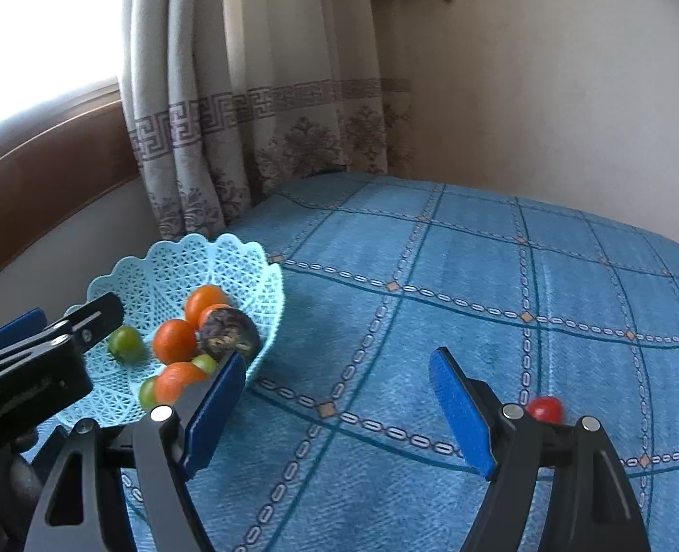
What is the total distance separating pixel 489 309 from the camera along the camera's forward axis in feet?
0.773

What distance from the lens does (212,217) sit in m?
0.333

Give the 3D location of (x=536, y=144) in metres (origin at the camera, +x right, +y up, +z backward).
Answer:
(0.690, 0.460, -0.796)

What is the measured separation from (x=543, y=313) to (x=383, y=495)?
0.203 m

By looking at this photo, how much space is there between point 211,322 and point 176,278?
0.397 ft

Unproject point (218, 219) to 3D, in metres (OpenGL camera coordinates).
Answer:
(-0.151, 0.071, -0.344)

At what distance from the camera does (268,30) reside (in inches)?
13.21

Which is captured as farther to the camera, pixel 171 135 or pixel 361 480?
pixel 171 135

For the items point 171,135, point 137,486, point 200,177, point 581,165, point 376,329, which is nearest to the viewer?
point 137,486

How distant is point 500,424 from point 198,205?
1.094 feet

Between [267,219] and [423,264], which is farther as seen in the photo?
[267,219]

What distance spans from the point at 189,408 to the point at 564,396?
23.3 centimetres

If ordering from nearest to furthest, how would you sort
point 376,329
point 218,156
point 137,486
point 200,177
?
1. point 137,486
2. point 376,329
3. point 200,177
4. point 218,156

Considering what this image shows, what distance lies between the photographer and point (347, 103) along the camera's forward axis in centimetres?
62.6

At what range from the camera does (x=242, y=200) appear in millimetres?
390

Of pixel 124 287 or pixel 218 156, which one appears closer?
pixel 124 287

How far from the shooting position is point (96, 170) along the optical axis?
0.260m

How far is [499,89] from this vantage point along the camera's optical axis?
75.5 centimetres

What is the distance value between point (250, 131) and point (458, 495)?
1.576 ft

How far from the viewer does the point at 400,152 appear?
40.02 inches

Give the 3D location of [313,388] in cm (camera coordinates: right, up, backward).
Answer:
(-1.8, -7.8, -19.5)

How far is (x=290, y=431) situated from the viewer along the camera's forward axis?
0.170 metres

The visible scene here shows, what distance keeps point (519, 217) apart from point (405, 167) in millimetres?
772
